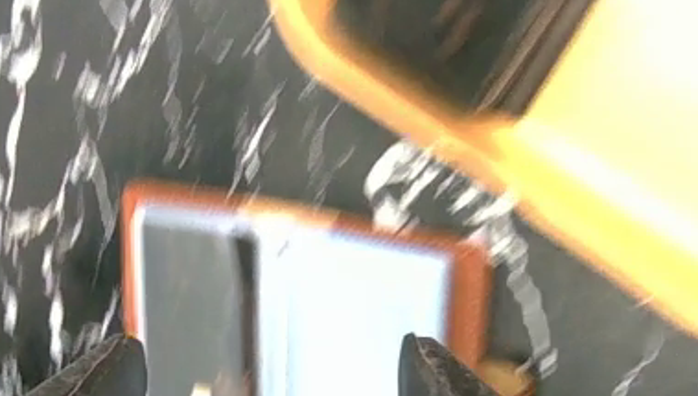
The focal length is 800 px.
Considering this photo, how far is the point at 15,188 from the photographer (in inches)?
14.66

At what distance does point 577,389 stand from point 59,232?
0.776ft

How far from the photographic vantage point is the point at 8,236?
0.38 meters

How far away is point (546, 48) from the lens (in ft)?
0.77

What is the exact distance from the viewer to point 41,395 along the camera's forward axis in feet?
0.35

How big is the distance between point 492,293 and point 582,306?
0.03 m

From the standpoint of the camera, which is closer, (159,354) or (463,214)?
(463,214)

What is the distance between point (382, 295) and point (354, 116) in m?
0.06

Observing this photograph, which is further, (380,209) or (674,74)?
(380,209)

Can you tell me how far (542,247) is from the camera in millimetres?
257

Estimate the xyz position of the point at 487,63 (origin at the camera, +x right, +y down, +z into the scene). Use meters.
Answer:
(0.038, -0.037, 0.229)

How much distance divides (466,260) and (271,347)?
87mm

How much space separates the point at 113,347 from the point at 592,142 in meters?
0.16

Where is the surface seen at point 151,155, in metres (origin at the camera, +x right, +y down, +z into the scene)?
(-0.081, -0.017, 0.328)

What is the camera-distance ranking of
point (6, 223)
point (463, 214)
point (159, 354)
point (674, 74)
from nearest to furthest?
point (674, 74)
point (463, 214)
point (159, 354)
point (6, 223)

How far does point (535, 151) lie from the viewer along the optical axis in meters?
0.25

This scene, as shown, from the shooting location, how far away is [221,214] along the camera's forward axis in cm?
30.2

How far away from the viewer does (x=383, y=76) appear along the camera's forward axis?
0.24 meters

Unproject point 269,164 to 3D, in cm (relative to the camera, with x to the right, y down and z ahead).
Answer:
(-3.0, -1.2, 30.1)

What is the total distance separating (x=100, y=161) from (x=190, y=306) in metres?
0.08

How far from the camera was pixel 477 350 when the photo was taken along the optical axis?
267mm

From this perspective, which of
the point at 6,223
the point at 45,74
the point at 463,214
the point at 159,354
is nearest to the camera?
the point at 463,214

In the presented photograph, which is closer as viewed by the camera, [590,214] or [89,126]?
[590,214]
